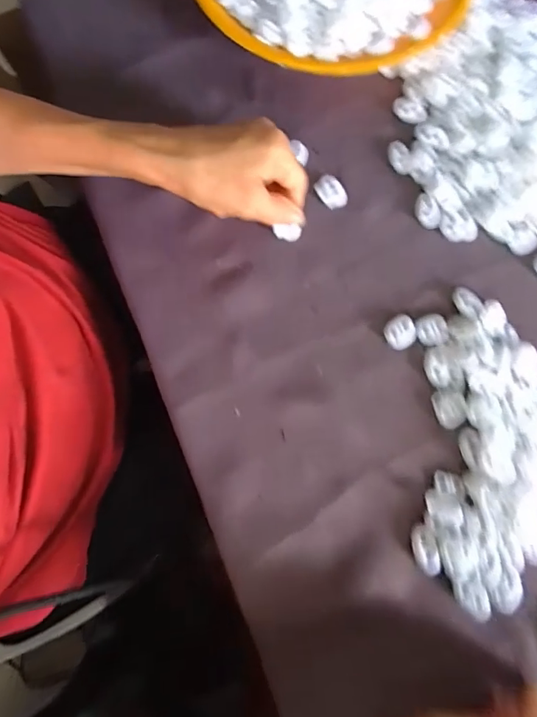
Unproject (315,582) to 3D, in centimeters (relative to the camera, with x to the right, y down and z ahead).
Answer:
(2.6, 12.8, 34.0)

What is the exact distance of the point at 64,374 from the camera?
1.106 feet

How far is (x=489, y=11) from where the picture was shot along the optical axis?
36.6 cm

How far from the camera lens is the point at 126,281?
33.4cm

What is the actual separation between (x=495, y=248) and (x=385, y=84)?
160mm

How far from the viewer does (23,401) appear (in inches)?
12.18

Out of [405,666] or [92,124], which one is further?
[405,666]

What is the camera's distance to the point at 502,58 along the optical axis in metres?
0.358

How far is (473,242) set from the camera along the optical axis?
360 mm

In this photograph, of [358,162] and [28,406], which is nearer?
[28,406]

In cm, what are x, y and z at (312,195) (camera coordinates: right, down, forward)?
(3.3, -13.4, 35.2)

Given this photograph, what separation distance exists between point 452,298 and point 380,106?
6.50 inches

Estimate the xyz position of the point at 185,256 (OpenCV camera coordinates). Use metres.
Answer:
(-0.064, -0.083, 0.339)

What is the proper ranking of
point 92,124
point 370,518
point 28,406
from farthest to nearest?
point 370,518
point 28,406
point 92,124

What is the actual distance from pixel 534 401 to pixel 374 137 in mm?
222

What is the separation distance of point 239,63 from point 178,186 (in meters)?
0.163

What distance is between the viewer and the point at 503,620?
34.8 cm

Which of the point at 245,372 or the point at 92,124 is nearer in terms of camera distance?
the point at 92,124

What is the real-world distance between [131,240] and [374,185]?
0.196m

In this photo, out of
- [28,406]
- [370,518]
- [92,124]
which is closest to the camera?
[92,124]

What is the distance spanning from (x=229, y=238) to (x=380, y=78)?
0.190 metres

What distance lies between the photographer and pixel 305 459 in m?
0.346

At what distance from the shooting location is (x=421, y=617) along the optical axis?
0.341 meters
